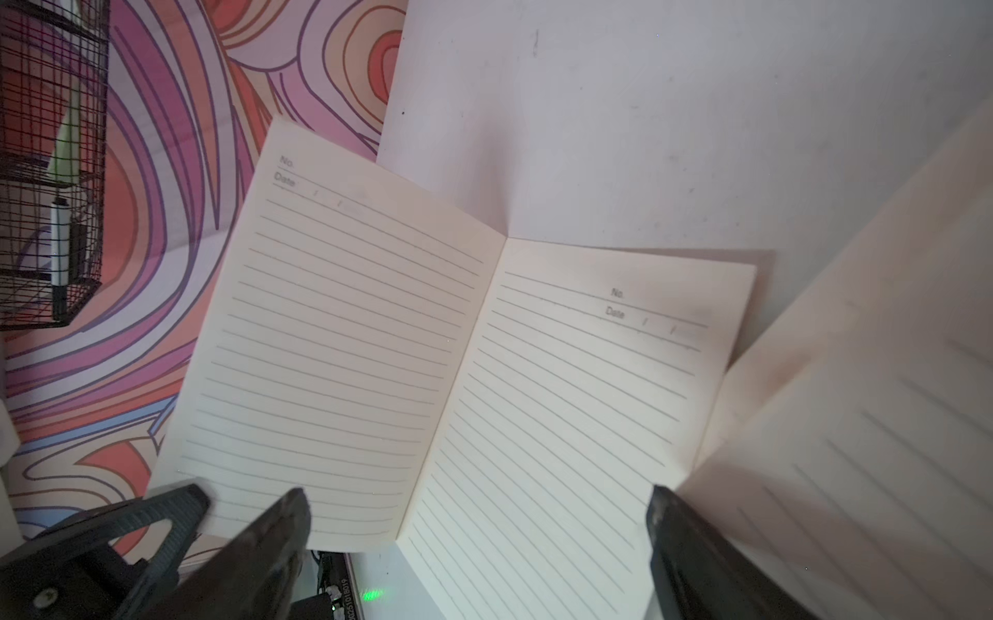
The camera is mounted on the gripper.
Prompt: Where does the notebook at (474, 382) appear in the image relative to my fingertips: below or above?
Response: above

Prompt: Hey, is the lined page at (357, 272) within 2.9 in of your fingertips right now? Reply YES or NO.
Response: NO

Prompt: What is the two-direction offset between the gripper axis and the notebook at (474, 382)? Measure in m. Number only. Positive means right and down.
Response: -0.008, 0.058

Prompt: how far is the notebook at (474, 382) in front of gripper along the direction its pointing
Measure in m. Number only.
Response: 0.127

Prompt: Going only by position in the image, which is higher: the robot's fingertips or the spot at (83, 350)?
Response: the spot at (83, 350)

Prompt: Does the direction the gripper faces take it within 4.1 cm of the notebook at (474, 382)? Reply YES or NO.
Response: NO

